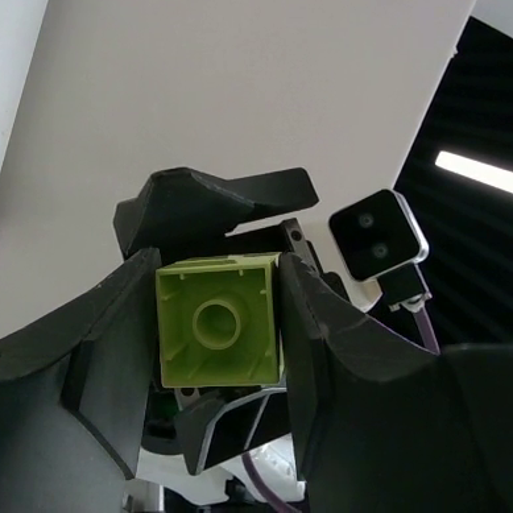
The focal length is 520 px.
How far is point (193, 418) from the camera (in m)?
0.184
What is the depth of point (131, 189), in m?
0.711
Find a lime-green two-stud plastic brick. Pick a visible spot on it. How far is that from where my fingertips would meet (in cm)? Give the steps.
Where the fingertips would meet: pixel (226, 260), depth ~ 14.9 cm
Lime-green two-stud plastic brick: pixel (212, 301), depth ~ 13.3 cm
Forward = object depth - fingertip depth = 13.3 - 14.9 = -1.6 cm
Right of the fingertips ~ -0.3 cm
Down from the fingertips ~ 0.9 cm
Total distance = sqrt(forward**2 + right**2 + down**2) = sqrt((-1.6)**2 + (-0.3)**2 + 0.9**2) = 1.9 cm
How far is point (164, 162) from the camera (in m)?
0.709
